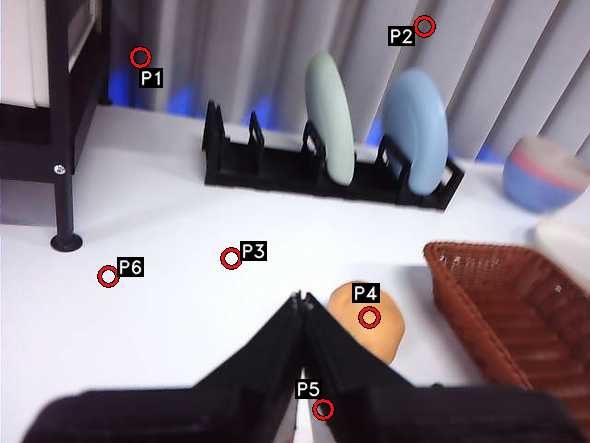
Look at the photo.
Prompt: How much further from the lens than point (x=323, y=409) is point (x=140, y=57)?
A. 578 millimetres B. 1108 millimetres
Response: A

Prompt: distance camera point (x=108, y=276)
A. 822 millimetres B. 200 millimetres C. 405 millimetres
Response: C

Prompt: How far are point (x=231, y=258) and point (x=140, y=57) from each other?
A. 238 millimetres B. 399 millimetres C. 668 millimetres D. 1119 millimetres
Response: B

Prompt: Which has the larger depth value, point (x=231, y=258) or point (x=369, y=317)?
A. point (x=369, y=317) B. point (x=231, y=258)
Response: B

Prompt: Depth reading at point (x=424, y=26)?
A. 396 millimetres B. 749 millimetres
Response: B

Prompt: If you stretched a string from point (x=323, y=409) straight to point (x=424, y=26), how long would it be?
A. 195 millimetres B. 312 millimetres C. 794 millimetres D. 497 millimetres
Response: C

